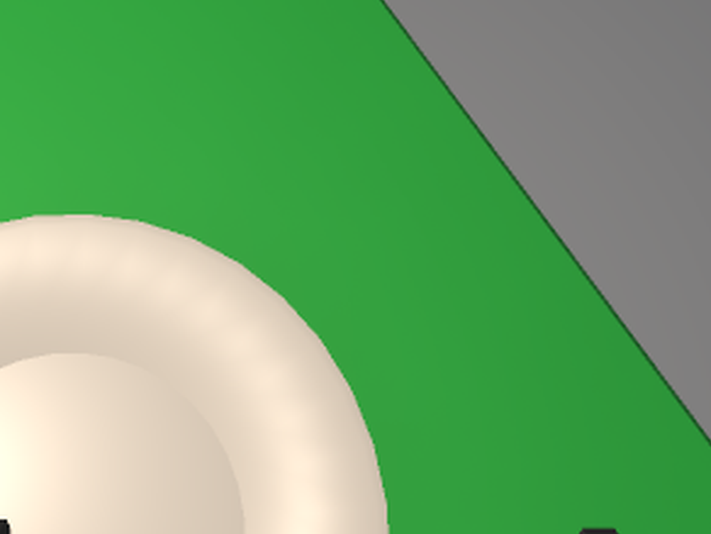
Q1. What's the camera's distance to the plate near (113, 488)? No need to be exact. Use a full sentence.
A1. The plate near (113, 488) sits 27 centimeters from the camera.

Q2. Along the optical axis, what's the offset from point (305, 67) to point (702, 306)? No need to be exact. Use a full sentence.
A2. Point (702, 306) sits deeper in the scene than point (305, 67), by 74 centimeters.

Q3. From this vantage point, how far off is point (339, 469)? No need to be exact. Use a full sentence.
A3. Along the camera's viewing axis, point (339, 469) is 26 centimeters out.

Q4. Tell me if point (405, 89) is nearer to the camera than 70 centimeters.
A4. Yes

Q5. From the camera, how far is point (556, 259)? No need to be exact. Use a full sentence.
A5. The scene depth at point (556, 259) is 29 centimeters.

